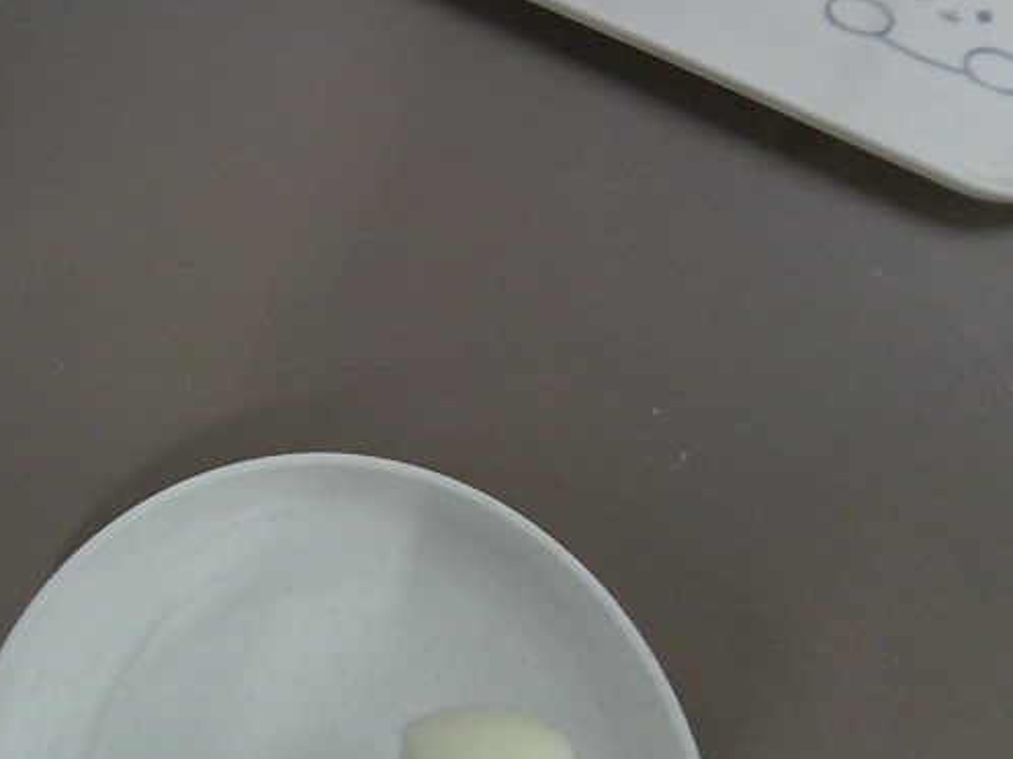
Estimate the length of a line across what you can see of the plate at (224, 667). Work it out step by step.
True span ≈ 17.1 cm
Edges: (5, 643), (643, 643)
Apparent span = 643 - 5 = 638 px
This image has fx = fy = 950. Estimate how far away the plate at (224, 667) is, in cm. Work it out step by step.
Depth = focal length · true span / apparent span = 950 · 17.1 / 638 = 25.5 cm
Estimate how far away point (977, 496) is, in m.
0.251
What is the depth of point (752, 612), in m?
0.255
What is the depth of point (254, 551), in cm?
27.3
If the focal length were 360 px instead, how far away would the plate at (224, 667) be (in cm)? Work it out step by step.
Depth = focal length · true span / apparent span = 360 · 17.1 / 638 = 9.6 cm
